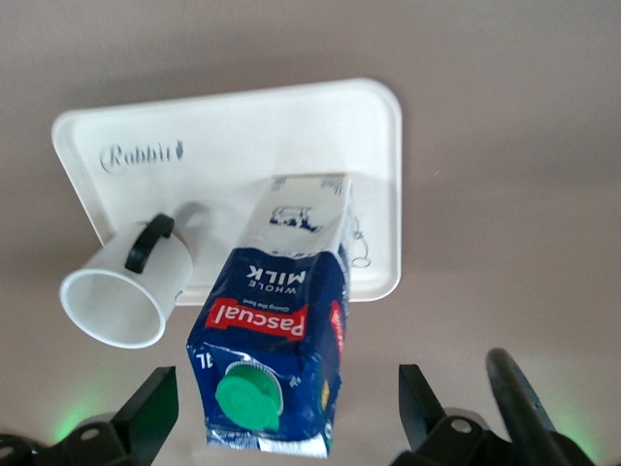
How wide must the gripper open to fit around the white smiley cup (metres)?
About 0.118 m
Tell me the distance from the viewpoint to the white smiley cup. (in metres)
About 0.376 m
